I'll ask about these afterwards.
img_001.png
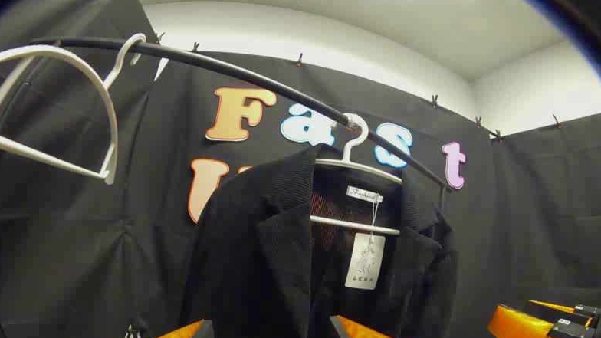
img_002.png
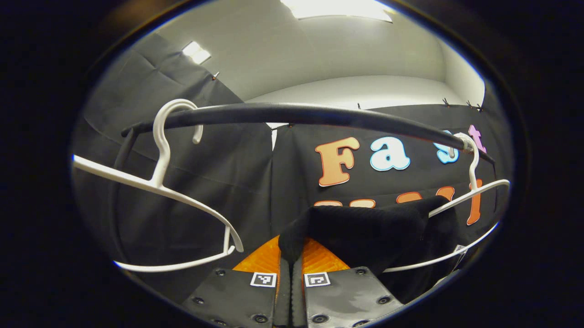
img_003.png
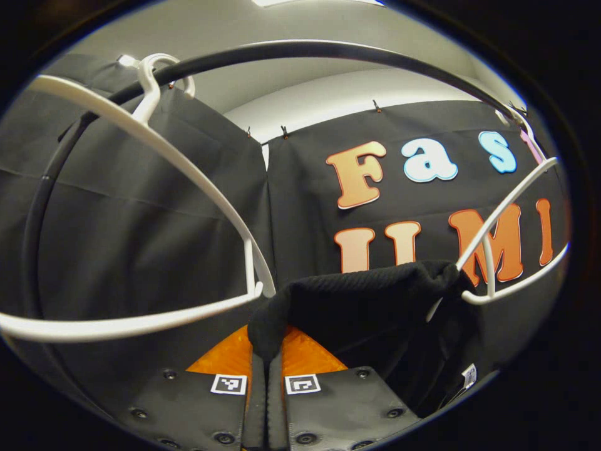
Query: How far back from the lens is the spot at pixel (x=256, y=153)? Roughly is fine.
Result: 39 inches
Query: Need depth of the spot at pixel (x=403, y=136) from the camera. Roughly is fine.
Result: 29 inches
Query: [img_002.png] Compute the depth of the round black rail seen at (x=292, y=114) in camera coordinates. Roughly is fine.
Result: 4 inches
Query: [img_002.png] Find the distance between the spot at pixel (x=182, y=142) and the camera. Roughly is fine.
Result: 19 inches
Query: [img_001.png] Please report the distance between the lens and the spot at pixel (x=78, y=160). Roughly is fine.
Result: 22 inches
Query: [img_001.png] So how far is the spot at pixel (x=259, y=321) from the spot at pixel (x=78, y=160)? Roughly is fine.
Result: 31 inches
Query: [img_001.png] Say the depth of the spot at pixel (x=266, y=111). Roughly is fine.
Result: 41 inches
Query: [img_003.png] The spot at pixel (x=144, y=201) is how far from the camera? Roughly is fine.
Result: 17 inches
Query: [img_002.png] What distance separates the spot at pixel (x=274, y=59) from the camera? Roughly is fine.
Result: 49 inches
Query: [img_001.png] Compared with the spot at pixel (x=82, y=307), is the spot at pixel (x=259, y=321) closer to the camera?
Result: yes
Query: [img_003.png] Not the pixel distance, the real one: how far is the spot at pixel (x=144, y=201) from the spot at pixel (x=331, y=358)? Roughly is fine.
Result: 23 inches
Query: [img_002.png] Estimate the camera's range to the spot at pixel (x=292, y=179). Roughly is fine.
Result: 36 inches
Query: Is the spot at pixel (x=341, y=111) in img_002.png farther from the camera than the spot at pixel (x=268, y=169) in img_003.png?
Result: no
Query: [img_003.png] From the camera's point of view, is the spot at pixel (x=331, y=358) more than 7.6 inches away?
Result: no
